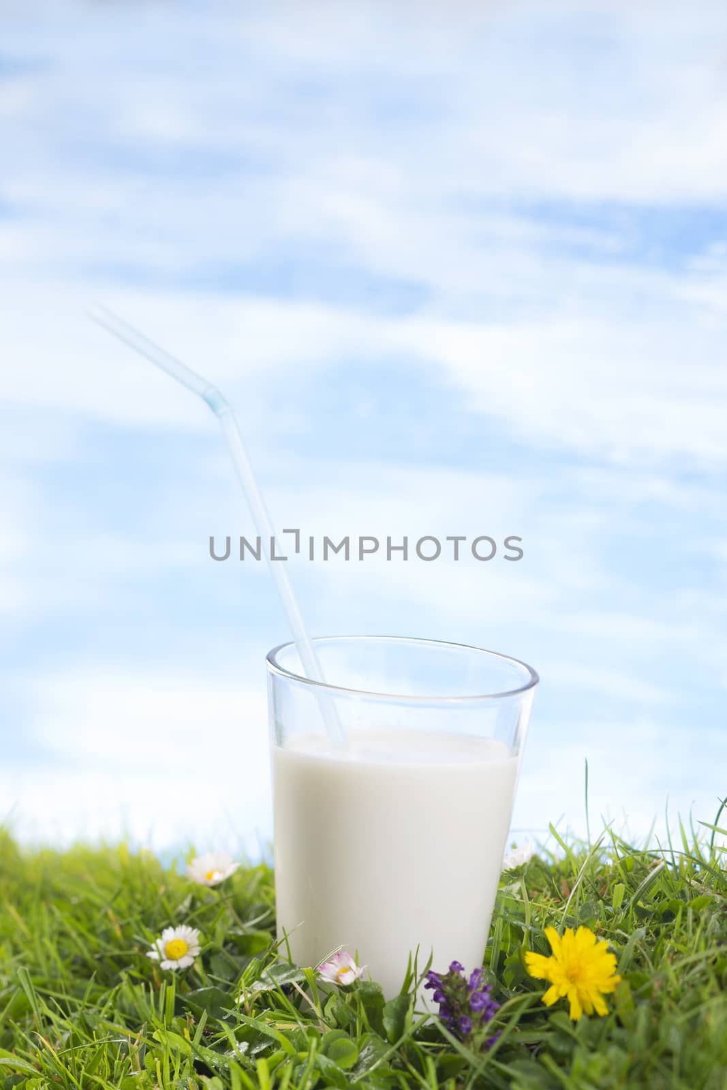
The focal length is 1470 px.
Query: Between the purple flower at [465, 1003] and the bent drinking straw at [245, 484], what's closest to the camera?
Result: The purple flower
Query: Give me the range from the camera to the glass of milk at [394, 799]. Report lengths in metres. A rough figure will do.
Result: 0.42 metres
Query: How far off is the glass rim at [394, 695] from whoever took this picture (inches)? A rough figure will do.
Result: 16 inches
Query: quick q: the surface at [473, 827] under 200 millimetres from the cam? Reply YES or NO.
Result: NO
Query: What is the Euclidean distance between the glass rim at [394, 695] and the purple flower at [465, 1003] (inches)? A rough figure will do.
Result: 3 inches
